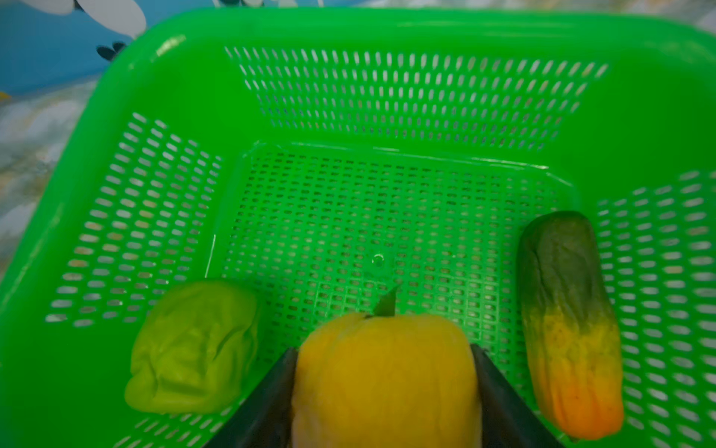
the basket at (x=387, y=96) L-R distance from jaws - right 0.9cm
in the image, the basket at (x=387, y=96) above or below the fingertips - above
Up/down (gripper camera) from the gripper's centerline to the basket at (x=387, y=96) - up
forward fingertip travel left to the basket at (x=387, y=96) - 13.9cm
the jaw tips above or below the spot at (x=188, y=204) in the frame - below
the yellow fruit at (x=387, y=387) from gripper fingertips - 2.4cm
